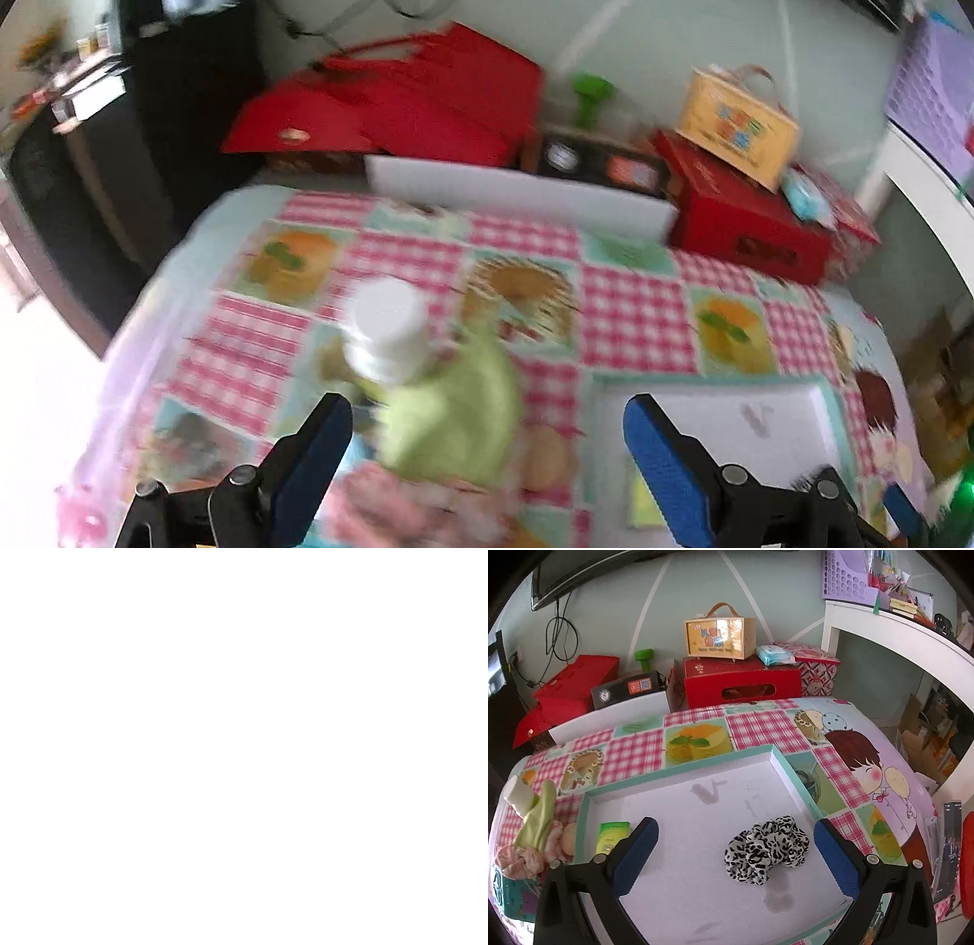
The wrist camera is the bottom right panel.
depth of the leopard-print scrunchie at 766,849
I need it in cm. Leave out the unit. -> 14.8
Using depth, how far is the leopard-print scrunchie at 766,849 from point 720,743? I need it in cm. Leave out the unit. -> 19.9
Compute the depth of point 714,622 in camera coordinates. I need it in cm. Leave out the unit. -> 41.9
Find the distance between point 870,809 and the camera. I need it in cm. Leave out the unit. -> 20.8
Depth estimate for point 720,743, please. I need it in cm. Leave out the unit. -> 30.7
How distant is point 714,622 from point 650,636? I need it in cm. Leave out the unit. -> 26.2
